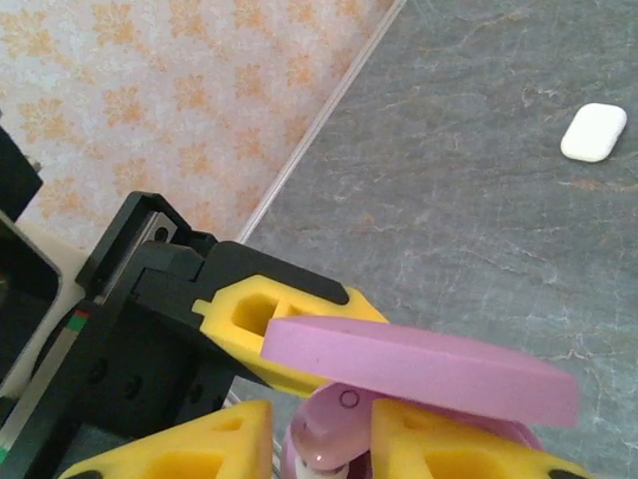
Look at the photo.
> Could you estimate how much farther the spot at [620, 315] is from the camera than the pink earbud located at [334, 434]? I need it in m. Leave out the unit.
0.281
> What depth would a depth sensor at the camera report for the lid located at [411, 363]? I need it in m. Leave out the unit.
0.070
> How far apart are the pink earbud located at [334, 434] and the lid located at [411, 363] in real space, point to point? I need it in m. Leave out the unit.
0.033
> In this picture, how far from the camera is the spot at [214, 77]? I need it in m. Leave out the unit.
0.661
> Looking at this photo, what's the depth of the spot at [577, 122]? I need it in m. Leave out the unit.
0.449
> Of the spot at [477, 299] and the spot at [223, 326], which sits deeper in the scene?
spot at [477, 299]
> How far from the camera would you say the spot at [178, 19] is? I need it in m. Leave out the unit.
0.602
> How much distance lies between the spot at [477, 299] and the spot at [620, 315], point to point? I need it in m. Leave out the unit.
0.119
